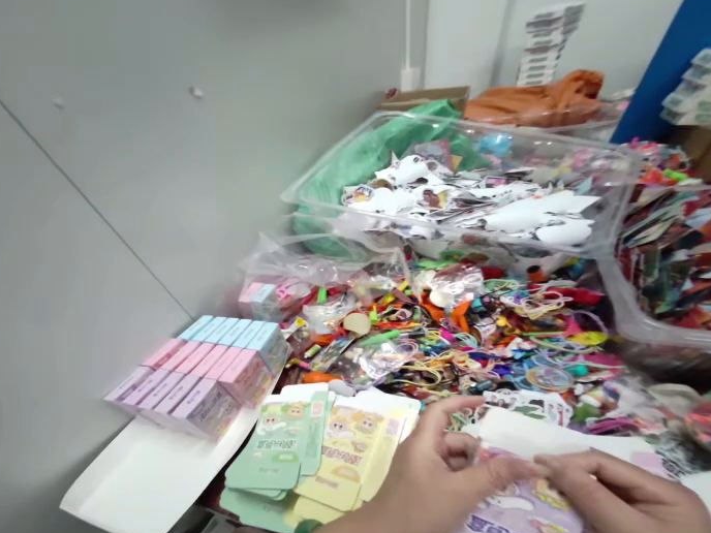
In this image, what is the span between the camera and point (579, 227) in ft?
1.58

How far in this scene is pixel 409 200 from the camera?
2.049 feet

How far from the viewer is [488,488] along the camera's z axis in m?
0.18

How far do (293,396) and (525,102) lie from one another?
5.499 ft

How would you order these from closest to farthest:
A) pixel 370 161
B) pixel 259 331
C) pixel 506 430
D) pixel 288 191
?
pixel 506 430, pixel 259 331, pixel 288 191, pixel 370 161

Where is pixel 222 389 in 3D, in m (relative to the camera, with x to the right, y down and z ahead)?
(-0.164, 0.199, 0.353)

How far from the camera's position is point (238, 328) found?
0.44m

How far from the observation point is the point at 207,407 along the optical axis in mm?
326

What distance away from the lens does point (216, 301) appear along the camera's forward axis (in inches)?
20.98

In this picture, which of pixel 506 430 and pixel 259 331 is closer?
pixel 506 430

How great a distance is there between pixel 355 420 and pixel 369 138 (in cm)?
63.4

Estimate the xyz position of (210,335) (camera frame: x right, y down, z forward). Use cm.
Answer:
(-21.1, 13.1, 43.3)

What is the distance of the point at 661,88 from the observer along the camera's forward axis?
1.01 metres

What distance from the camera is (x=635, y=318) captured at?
14.11 inches

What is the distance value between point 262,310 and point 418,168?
1.452 feet

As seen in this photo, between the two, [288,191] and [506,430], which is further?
[288,191]

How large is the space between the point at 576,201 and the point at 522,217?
0.09 metres

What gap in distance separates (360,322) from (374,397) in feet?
0.46

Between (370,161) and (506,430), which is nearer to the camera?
(506,430)

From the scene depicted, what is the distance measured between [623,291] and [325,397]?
367mm

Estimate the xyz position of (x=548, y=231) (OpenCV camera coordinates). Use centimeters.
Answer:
(25.2, -5.4, 48.7)

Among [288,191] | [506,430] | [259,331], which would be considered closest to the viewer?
[506,430]

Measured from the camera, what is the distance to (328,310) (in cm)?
56.0
